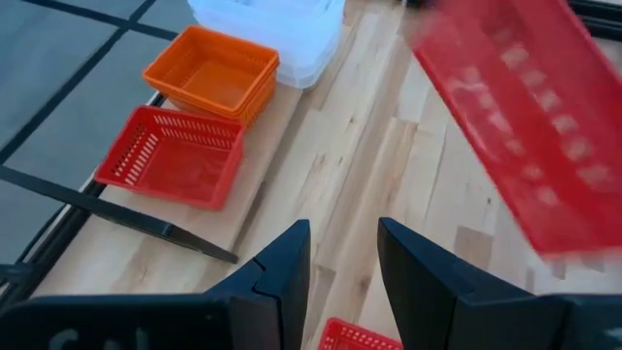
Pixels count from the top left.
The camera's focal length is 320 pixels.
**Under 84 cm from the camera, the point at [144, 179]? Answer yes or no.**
yes

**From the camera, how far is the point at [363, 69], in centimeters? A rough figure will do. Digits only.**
56

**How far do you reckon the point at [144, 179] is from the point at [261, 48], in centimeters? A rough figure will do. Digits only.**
24

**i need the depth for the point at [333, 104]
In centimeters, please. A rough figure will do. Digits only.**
53

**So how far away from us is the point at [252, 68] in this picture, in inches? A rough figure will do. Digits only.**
18

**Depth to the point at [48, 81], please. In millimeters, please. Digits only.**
1760

